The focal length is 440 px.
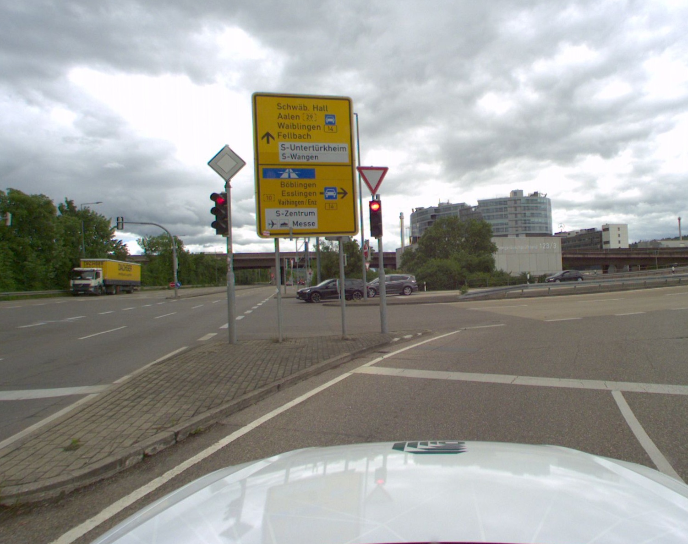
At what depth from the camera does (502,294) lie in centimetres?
2626

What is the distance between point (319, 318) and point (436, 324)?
17.1 ft

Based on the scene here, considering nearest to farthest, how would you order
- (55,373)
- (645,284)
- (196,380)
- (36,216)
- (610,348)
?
(196,380), (610,348), (55,373), (645,284), (36,216)

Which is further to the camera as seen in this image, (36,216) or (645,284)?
(36,216)

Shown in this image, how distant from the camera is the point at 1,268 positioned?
4551cm

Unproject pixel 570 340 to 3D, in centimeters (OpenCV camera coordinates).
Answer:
(497, 149, 903)

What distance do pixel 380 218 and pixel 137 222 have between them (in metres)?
33.6

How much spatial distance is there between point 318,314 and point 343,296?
361 inches

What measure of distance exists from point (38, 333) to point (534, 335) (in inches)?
563

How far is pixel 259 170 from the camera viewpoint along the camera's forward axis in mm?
10456

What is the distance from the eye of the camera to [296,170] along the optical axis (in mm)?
10508

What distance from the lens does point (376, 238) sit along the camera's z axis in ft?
36.1

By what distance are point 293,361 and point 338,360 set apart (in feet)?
2.38

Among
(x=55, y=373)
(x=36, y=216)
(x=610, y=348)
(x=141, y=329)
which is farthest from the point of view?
(x=36, y=216)

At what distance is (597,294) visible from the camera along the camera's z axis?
925 inches

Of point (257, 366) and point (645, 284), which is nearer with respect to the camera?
point (257, 366)

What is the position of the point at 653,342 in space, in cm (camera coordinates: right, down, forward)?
(631, 143, 810)

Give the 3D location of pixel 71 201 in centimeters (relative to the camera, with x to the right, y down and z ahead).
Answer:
(-3130, -828, 5930)

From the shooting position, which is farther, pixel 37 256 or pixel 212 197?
pixel 37 256

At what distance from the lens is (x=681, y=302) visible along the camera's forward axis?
16.8m

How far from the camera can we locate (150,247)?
85.6 metres

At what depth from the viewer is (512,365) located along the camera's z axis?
6871mm

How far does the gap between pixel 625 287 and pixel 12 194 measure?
54104 mm
